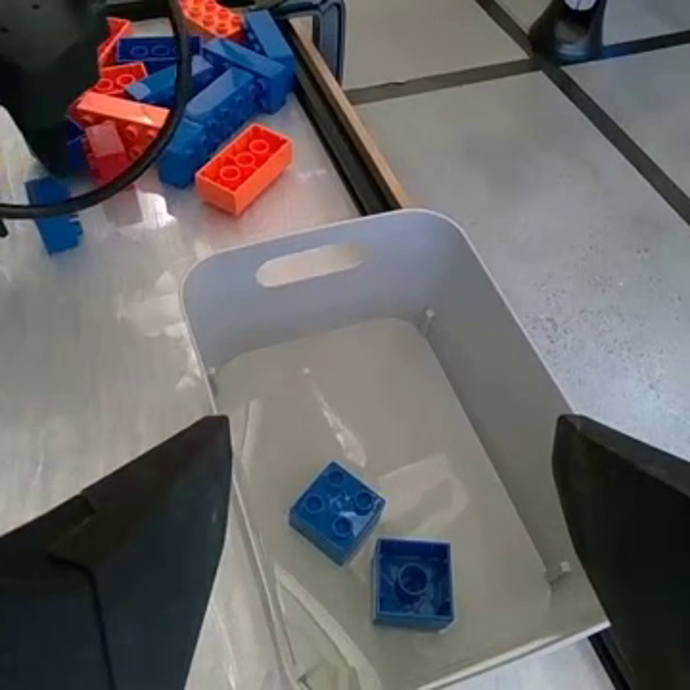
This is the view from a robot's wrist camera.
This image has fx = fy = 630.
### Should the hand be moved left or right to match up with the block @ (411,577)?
right

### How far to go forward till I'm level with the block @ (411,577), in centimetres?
11.8 cm

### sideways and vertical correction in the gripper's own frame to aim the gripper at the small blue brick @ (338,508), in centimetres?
left 0.6 cm and down 11.1 cm

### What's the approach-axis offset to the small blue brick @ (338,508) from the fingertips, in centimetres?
14.0 cm

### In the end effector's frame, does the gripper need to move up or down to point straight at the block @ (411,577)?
down

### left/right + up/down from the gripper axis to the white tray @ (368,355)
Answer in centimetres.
right 1.2 cm and down 7.2 cm

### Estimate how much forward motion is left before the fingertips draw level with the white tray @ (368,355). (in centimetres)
22.7 cm

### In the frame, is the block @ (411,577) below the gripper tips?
yes

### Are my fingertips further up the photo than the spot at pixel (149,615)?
yes

